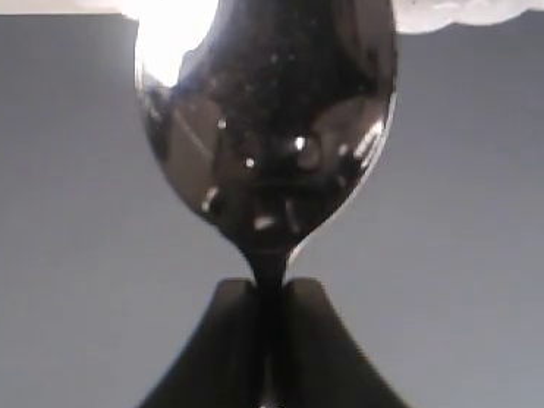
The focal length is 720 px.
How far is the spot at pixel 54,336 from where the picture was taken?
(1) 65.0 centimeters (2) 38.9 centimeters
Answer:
(1)
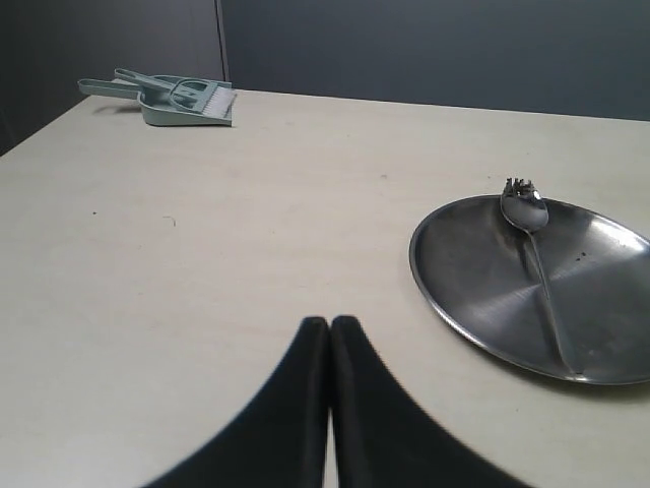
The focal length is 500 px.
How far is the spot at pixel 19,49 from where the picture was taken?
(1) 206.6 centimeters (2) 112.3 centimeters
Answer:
(2)
